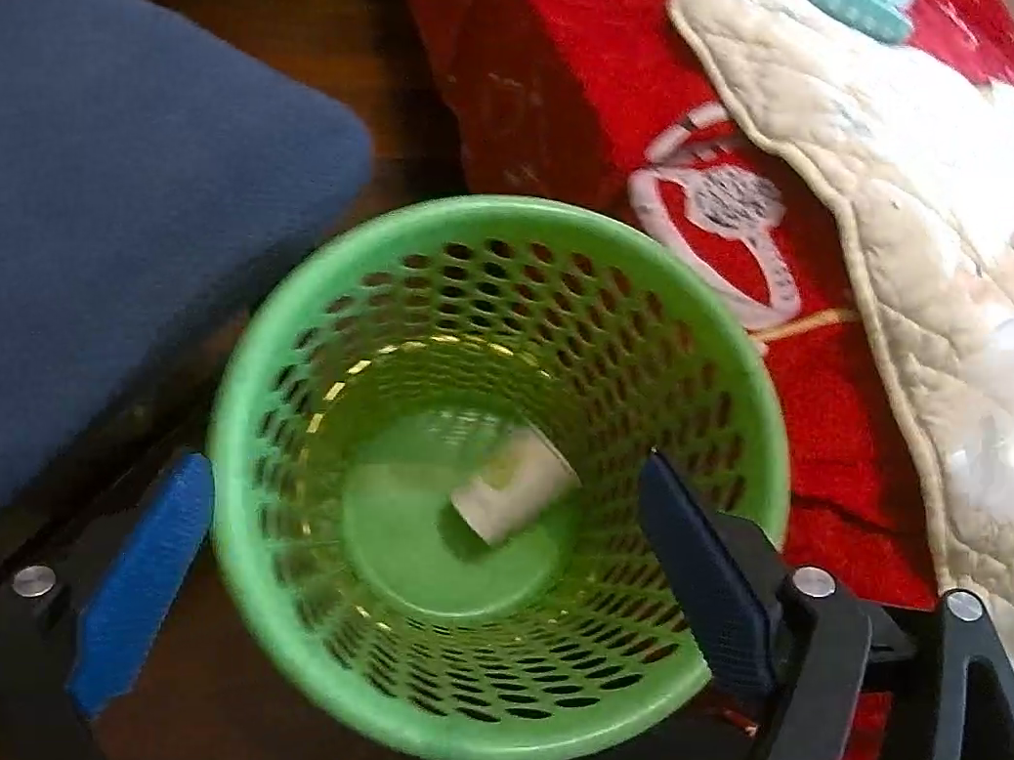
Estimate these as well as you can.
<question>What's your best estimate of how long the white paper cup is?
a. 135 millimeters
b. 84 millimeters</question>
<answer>b.</answer>
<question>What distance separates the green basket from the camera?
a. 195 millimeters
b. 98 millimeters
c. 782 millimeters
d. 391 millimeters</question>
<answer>d.</answer>
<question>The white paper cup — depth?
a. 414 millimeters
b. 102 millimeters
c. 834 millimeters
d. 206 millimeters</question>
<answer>a.</answer>
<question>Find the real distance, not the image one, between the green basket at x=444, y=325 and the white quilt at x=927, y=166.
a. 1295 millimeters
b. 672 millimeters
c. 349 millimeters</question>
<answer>c.</answer>
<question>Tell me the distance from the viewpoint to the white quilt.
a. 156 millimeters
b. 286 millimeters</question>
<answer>b.</answer>
